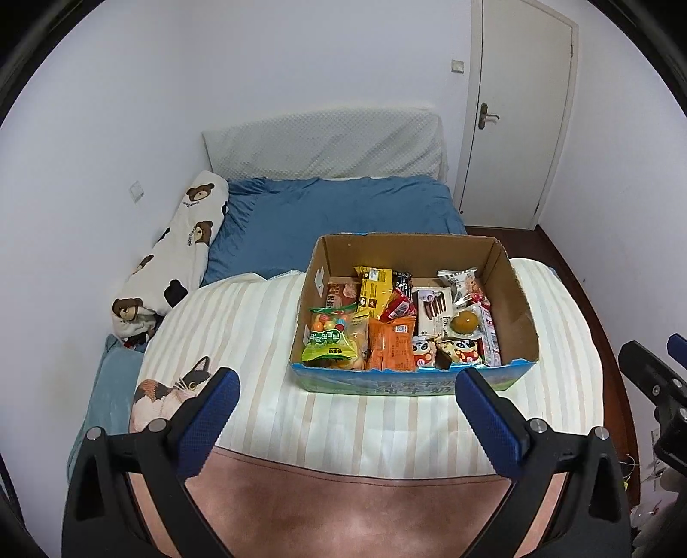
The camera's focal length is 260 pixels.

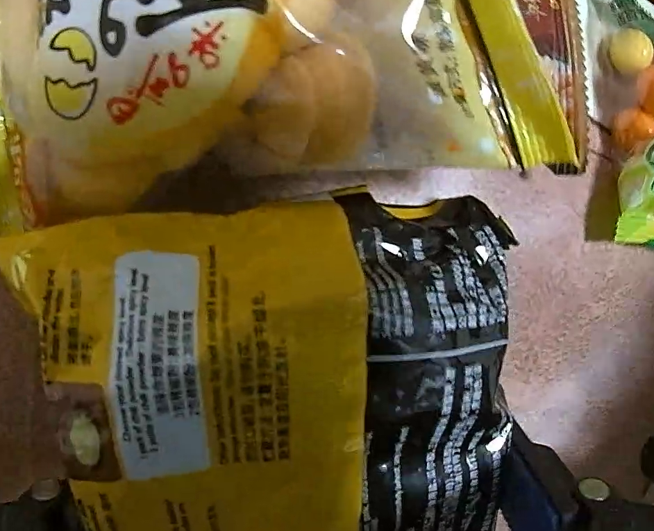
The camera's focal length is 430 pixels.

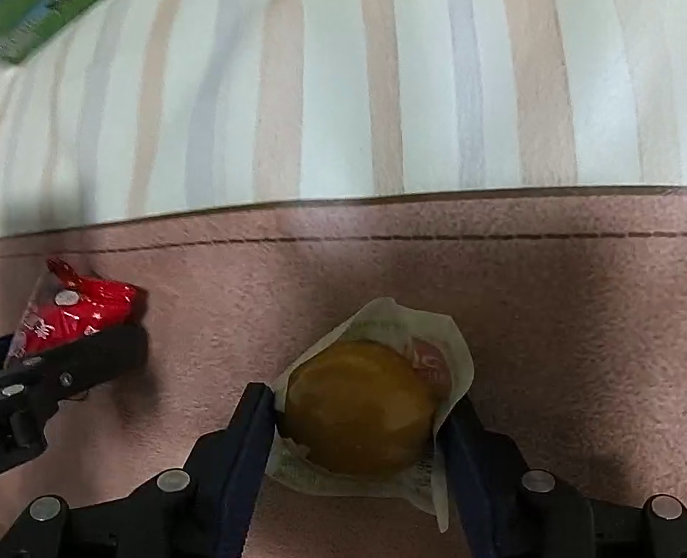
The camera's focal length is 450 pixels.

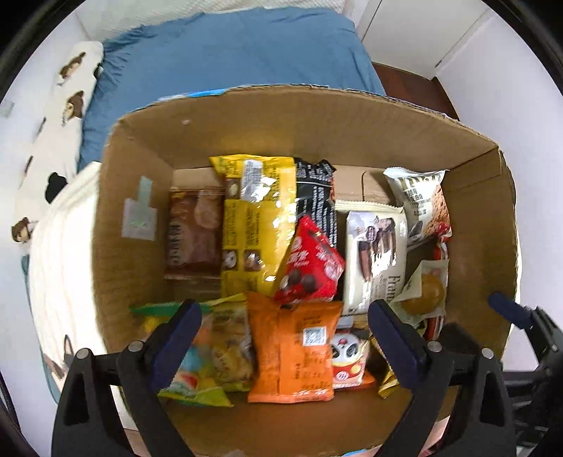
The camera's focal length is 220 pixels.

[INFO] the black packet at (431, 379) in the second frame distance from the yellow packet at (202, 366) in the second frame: 4.0 cm.
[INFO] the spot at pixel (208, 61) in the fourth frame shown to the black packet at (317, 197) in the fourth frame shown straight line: 83.5 cm.
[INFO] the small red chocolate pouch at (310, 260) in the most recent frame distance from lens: 14.4 cm.
